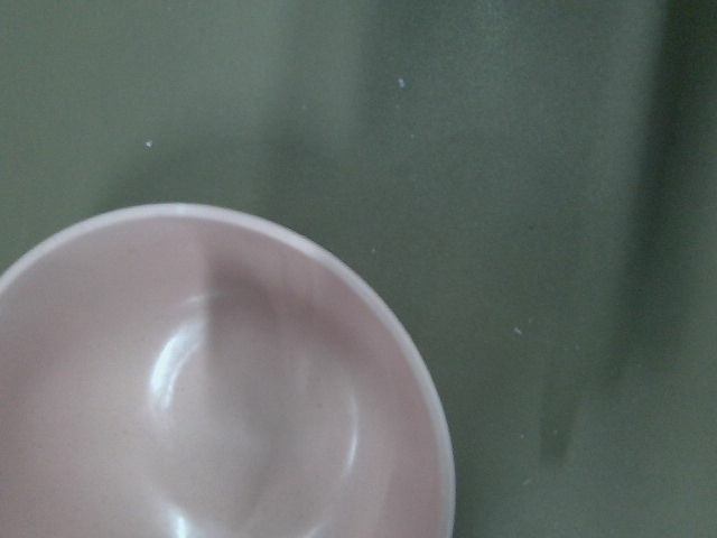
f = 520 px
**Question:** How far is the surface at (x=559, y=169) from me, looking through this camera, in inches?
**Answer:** 6.7 in, roughly.

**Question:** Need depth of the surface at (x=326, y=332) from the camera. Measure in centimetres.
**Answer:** Maybe 16.6 cm.

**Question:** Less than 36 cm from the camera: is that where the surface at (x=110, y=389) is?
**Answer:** yes

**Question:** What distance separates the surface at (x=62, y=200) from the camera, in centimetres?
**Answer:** Roughly 18.9 cm.

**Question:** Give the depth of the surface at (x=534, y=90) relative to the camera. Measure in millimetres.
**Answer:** I'd say 170 mm.

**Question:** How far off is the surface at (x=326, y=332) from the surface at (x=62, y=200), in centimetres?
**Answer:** About 11.1 cm, straight-line.

